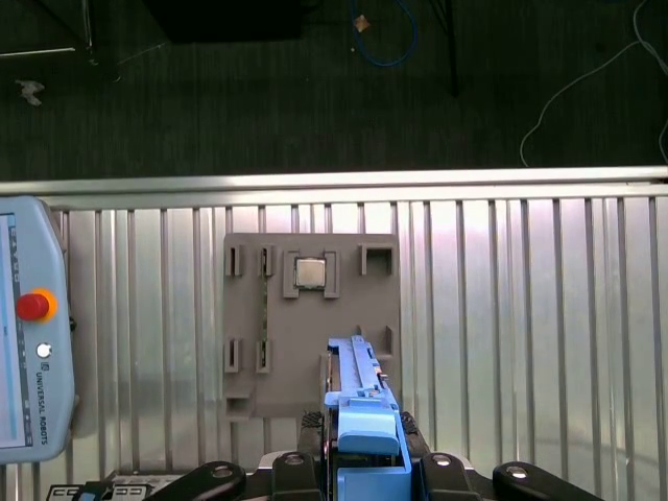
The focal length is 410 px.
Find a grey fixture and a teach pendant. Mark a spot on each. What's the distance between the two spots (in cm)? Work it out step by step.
Grey fixture: at (304, 346), depth ≈ 48.5 cm
Teach pendant: at (26, 334), depth ≈ 45.1 cm
Gap across the image ≈ 30.6 cm
Depth gap = 48.5 - 45.1 = 3.4 cm
Total distance = sqrt(gap across the image^2 + depth gap^2) = sqrt(30.6^2 + 3.4^2) = 30.8 cm
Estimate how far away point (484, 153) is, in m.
1.344
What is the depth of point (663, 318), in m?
0.501
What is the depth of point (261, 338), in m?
0.482
